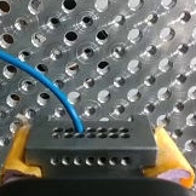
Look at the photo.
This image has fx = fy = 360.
does the grey connector located at (x=91, y=140) sit closer to the lens than the surface at (x=144, y=180) does
Return JSON. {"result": false}
Farther one, the surface at (x=10, y=52) or the surface at (x=17, y=134)? Return JSON. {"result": "surface at (x=10, y=52)"}
Say the depth of the surface at (x=75, y=1). Give it in centimeters. Return JSON. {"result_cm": 21.7}
How far is the surface at (x=108, y=150) from where the picture was taken in centimeters? Return JSON. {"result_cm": 11.1}
Kindly provide the distance between the surface at (x=75, y=1) and the grey connector located at (x=91, y=140). Give it in centimeters. Return JSON. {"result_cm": 12.5}
Distance from the surface at (x=151, y=15) to the surface at (x=17, y=134) in centimeters? Return JSON. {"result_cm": 12.9}
